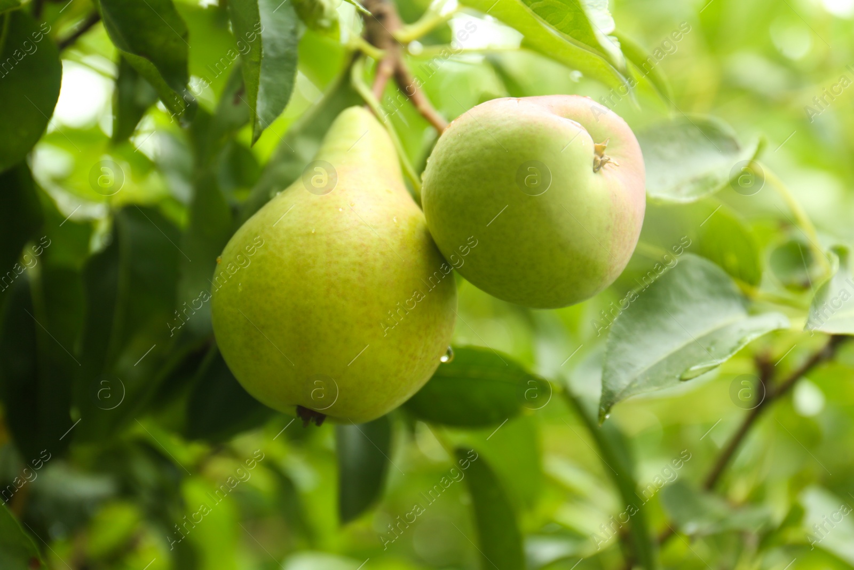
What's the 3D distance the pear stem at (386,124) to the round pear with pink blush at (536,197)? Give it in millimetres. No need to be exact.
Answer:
78
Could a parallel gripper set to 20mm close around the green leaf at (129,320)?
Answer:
no
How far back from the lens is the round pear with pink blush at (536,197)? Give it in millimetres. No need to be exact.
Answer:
241
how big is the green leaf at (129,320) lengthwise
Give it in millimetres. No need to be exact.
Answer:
82
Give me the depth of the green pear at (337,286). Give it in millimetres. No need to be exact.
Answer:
243
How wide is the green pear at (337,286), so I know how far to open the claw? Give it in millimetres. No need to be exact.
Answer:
63
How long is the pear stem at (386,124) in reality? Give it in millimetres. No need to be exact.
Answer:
48
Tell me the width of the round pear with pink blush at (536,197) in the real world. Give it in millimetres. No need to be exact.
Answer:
58
